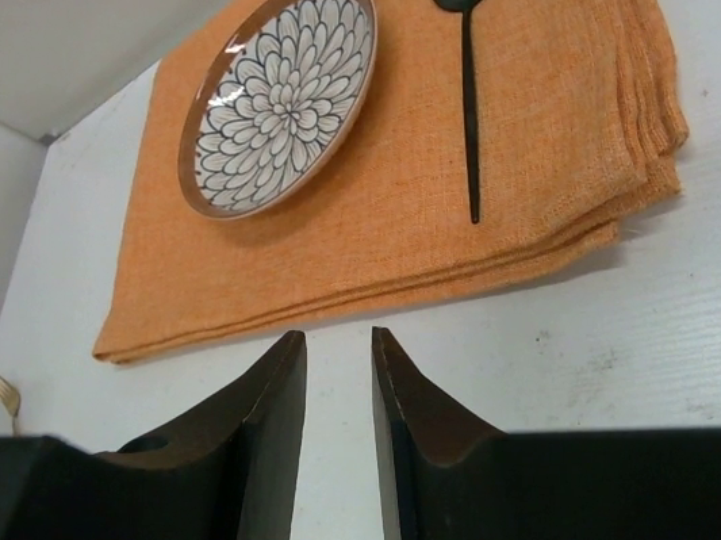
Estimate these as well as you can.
What's the depth to pixel 683,403? Roughly is fine.
=> approximately 21 centimetres
depth of the plate near 277,95
Roughly is fine.
=> approximately 44 centimetres
how far apart pixel 660,126 and the plate near 277,95
Roughly is fine.
=> approximately 29 centimetres
Distance between pixel 210,180 and pixel 290,52 please
Roughly is fine.
=> approximately 13 centimetres
Seen from the camera, which is farther off, pixel 210,180 or pixel 660,126?
=> pixel 210,180
Work out whether pixel 196,69 or pixel 30,307 is the more distant one.
=> pixel 30,307
For this image, determine the depth of pixel 290,52. Roughly is fine.
=> approximately 44 centimetres
